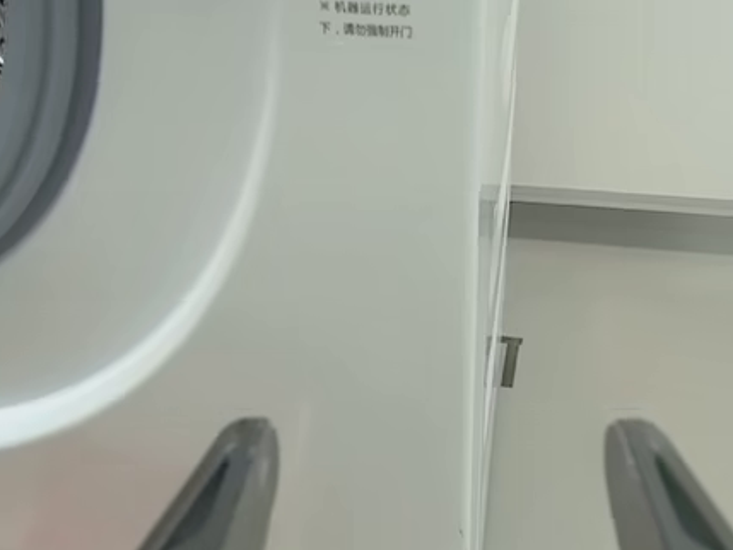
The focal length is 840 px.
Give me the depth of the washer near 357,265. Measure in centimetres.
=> 27.8cm
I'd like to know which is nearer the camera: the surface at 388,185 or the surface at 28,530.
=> the surface at 388,185
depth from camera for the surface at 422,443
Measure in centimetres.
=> 31.7cm
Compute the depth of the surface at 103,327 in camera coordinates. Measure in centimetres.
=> 32.9cm
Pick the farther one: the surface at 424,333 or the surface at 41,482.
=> the surface at 41,482
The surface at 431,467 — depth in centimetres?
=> 32.4cm
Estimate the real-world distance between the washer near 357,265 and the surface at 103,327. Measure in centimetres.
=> 11.4cm
